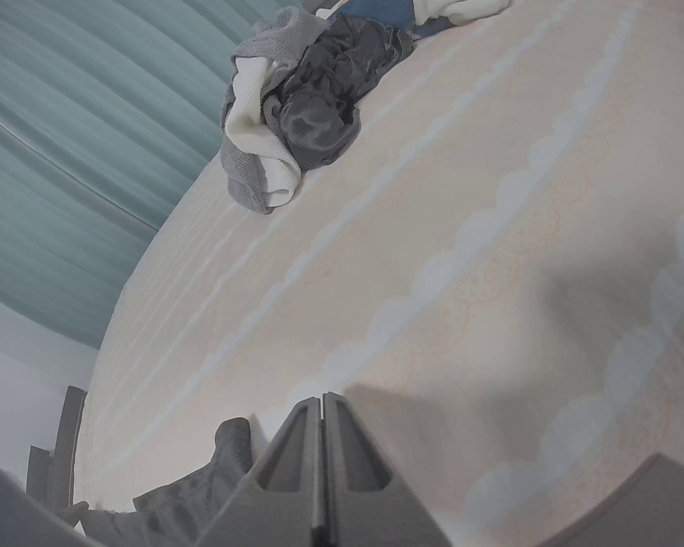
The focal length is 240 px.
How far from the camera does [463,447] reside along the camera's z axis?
66 mm

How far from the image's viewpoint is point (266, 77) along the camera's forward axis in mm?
176

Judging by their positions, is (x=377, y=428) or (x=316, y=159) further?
(x=316, y=159)

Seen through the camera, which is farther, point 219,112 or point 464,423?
point 219,112

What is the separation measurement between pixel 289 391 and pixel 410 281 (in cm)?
8.2

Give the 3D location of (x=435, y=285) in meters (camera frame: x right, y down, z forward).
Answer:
(0.040, 0.005, 0.101)

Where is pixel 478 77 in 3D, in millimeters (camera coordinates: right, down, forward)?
(111, -152, 146)

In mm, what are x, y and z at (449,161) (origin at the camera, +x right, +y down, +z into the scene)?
(63, -64, 128)

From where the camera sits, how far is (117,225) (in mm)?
1193

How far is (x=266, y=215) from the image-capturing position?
23.5 centimetres

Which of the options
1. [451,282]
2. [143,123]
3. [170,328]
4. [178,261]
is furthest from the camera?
[143,123]

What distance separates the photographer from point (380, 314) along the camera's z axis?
110mm

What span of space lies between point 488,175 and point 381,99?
174 mm

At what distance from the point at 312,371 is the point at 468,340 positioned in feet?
0.24

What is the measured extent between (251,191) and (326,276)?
13.6cm

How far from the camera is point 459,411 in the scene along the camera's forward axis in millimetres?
73

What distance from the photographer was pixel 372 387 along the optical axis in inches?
3.76

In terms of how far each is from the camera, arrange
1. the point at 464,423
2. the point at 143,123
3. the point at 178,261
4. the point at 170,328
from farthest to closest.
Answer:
1. the point at 143,123
2. the point at 178,261
3. the point at 170,328
4. the point at 464,423

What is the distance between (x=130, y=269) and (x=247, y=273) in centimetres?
190.7

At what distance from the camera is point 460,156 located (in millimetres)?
124

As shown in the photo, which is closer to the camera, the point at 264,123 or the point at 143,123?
the point at 264,123

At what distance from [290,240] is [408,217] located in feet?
0.31

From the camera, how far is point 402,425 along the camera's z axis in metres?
0.08
